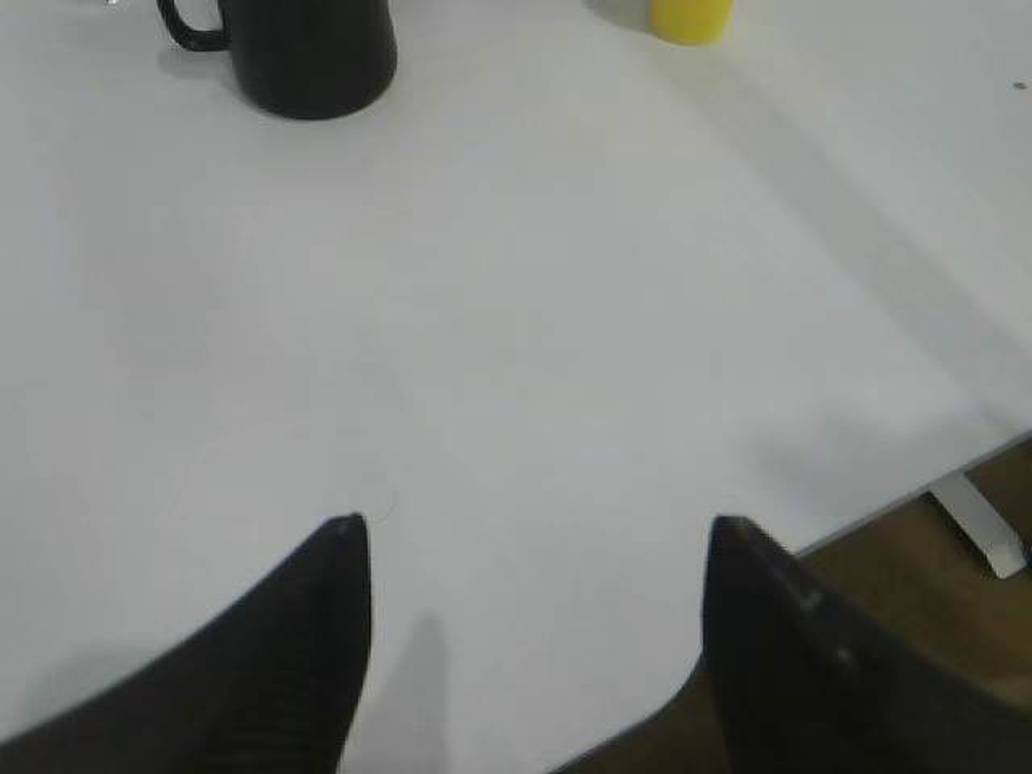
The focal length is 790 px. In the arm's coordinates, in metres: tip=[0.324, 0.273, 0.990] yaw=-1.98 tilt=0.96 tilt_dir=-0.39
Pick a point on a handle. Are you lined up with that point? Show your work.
Handle: at (191, 39)
Spot straight below the gripper: (535, 755)
Gap right in the picture ≈ -0.181 m
Gap up in the picture ≈ 0.340 m
Picture right, in the arm's axes = (cos(yaw), sin(yaw)) = (cos(-1.98), sin(-1.98)) = (-0.398, -0.917)
Picture up, in the arm's axes = (-sin(yaw), cos(yaw)) = (0.917, -0.398)
Move = gap right * picture right + gap up * picture up = -0.181 * (-0.398, -0.917) + 0.340 * (0.917, -0.398) = (0.384, 0.031) m
Goal = tip + move = (0.324, 0.273) + (0.384, 0.031) = (0.708, 0.304) m
Length of the move = sqrt(0.384^2 + 0.031^2) = 0.385 m
Lined up (within 0.02 m)? 0.385 >= 0.02, so no
